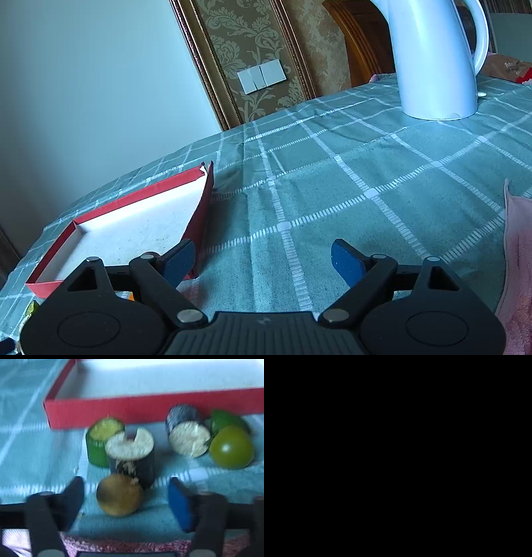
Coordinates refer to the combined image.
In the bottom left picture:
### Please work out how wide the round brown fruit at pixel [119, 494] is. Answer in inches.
1.1 inches

